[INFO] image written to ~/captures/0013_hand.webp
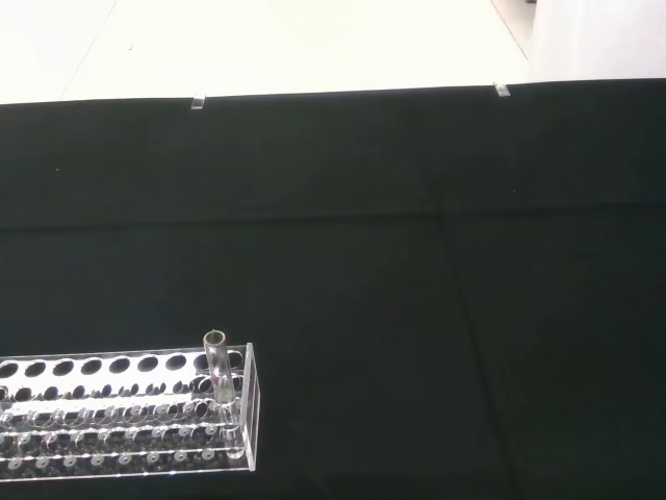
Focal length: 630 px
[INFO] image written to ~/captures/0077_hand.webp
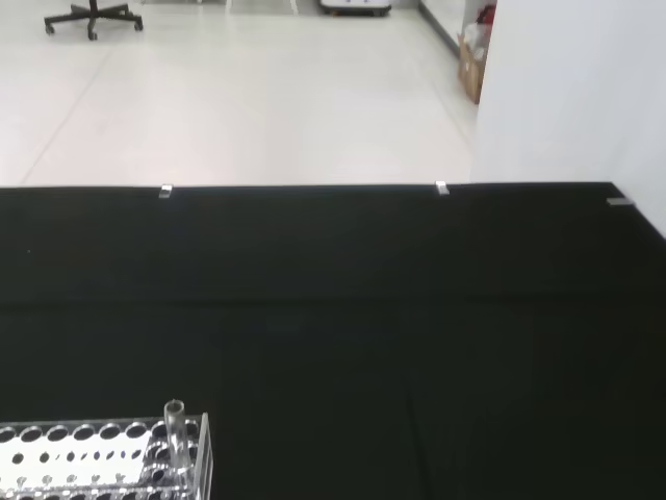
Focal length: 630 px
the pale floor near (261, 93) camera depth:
11.1 feet
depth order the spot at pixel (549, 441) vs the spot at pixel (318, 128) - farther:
The spot at pixel (318, 128)
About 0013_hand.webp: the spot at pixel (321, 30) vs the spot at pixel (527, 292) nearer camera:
The spot at pixel (527, 292)
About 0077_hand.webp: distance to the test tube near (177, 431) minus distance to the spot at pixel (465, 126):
-8.4 feet
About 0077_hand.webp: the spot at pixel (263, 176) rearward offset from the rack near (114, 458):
6.6 feet
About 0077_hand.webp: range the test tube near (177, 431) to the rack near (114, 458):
0.3 feet
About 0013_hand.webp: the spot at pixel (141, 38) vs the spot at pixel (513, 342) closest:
The spot at pixel (513, 342)
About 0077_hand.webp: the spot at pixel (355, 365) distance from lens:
2.6 feet
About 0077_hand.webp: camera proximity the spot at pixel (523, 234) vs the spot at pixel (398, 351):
The spot at pixel (398, 351)
